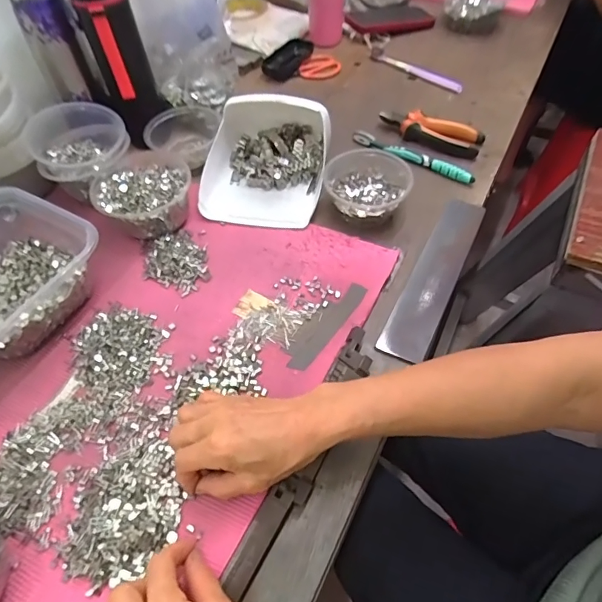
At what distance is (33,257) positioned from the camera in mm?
521

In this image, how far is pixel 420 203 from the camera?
23.17 inches

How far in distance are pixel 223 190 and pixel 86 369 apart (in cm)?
28.4

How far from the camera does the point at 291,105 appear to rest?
1.881ft

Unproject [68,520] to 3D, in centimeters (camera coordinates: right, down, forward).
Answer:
(-19.3, 18.2, 37.0)

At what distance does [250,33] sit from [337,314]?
643 millimetres

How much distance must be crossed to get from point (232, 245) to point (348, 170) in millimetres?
181

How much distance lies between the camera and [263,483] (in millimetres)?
342

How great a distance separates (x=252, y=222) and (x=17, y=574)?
409mm

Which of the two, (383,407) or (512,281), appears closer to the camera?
(383,407)

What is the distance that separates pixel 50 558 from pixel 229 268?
31.5cm

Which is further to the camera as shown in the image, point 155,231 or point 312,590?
point 155,231

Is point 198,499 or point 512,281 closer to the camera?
point 198,499

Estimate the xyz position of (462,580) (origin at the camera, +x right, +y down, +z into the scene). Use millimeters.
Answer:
(168, 291, 467)

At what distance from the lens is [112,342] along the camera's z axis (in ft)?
1.51

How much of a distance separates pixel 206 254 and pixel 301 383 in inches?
7.91

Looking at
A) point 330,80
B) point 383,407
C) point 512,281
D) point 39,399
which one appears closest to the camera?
point 383,407

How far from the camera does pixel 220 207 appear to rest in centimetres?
57.3

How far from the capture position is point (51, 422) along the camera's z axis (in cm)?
41.6

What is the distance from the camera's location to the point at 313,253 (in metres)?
0.53

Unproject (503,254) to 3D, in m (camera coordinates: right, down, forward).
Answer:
(0.433, -0.100, 0.957)

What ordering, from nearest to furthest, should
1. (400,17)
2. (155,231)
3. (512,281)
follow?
(155,231) → (400,17) → (512,281)

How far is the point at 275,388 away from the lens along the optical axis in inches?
17.04
